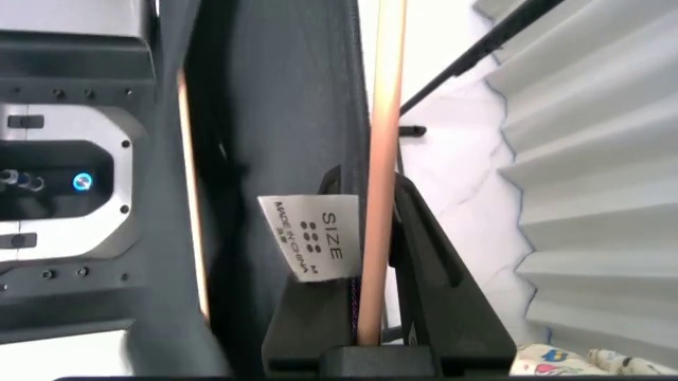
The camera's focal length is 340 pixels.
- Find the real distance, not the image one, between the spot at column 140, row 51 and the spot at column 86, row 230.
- 17.2cm
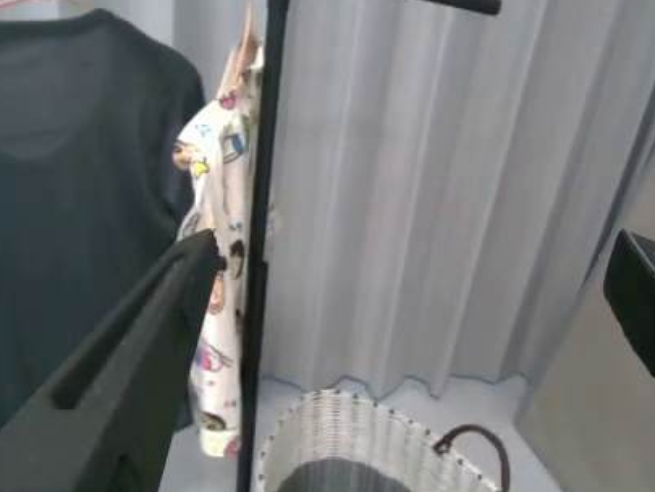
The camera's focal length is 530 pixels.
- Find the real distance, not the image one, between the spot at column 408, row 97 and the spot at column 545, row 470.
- 108.5cm
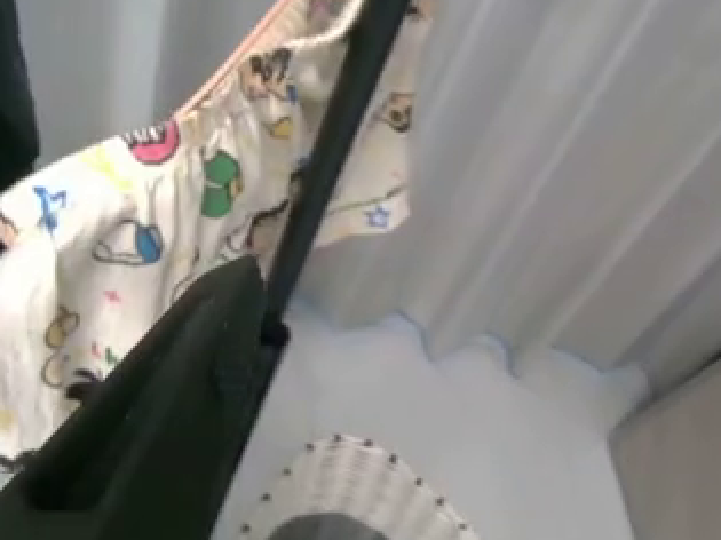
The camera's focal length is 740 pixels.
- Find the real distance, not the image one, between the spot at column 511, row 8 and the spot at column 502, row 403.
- 82.7cm
